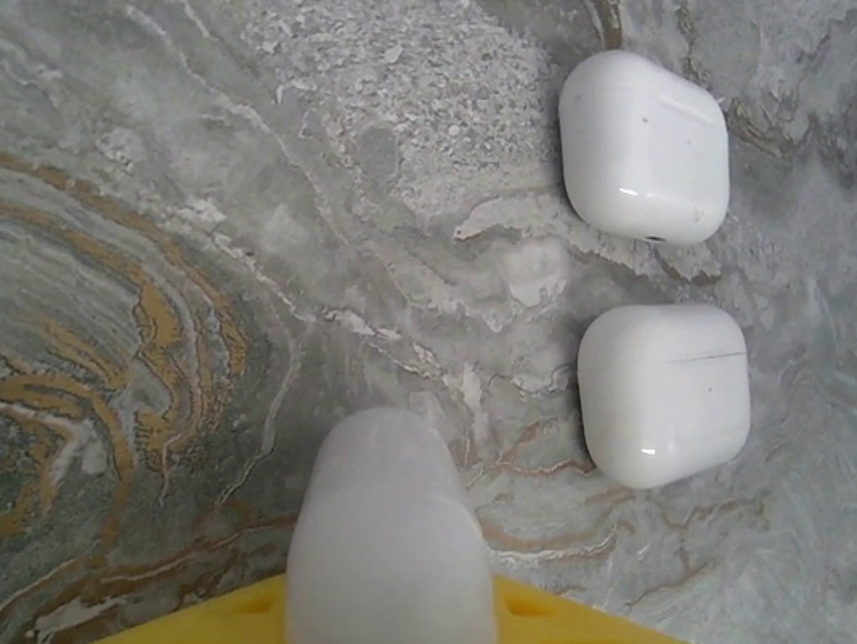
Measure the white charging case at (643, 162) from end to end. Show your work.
Physical size ~ 4.3 cm
Edges: (643, 58), (643, 238)
Size in pixels = 238 - 58 = 180 px
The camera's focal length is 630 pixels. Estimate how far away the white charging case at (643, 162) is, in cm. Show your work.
Distance from the camera = focal length * physical size / size in pixels = 630 * 4.3 / 180 = 15.1 cm
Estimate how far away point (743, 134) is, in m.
0.23
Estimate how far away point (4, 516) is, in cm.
8.3
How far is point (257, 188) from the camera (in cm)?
11.0
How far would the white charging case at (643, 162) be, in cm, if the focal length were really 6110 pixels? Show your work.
Distance from the camera = focal length * physical size / size in pixels = 6110 * 4.3 / 180 = 146.0 cm
